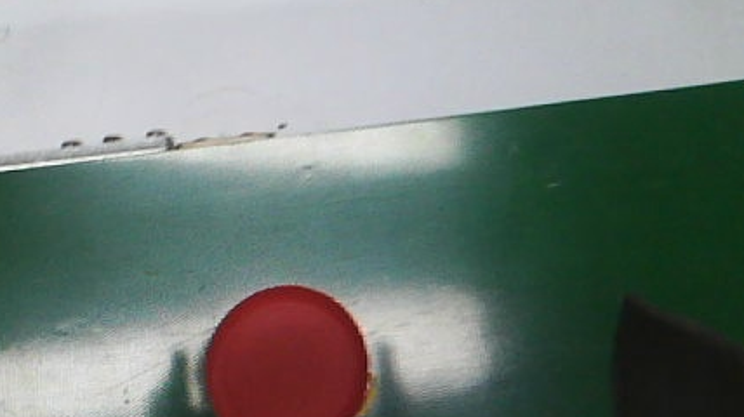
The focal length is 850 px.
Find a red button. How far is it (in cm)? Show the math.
Pixel: (289, 369)
Endpoints: (205, 370), (369, 370)
Size in pixels = 369 - 205 = 164 px
Actual size ~ 3.5 cm
Depth = focal length * actual size / size in pixels = 850 * 3.5 / 164 = 18.1 cm
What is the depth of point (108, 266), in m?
0.27
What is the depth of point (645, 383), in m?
0.10
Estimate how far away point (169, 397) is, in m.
0.26
